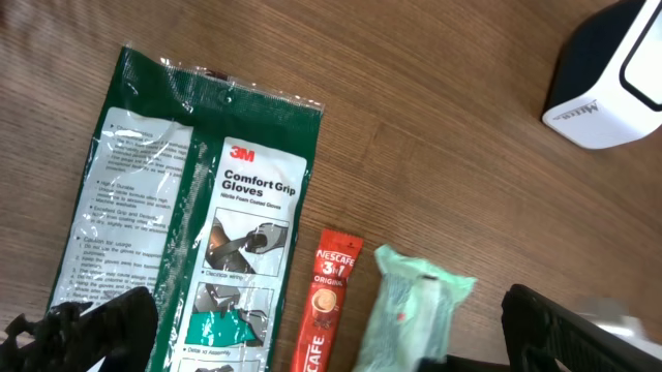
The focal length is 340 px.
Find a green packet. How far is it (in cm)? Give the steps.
Pixel: (199, 166)
Endpoints: (78, 193), (291, 249)
Apparent span = √((291 − 78)² + (249 − 193)²) = 220 px
Actual span ≈ 13.2 cm
Distance from the camera = focal length × actual span / apparent span = 340 × 13.2 / 220 = 20.4 cm
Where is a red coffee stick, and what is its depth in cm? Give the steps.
Pixel: (338, 248)
Endpoints: (307, 299), (340, 309)
Apparent span = √((340 − 307)² + (309 − 299)²) = 34 px
Actual span ≈ 2.6 cm
Distance from the camera = focal length × actual span / apparent span = 340 × 2.6 / 34 = 26.0 cm
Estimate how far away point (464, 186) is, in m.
0.301
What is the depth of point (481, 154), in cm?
30.9
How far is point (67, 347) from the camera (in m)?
0.064
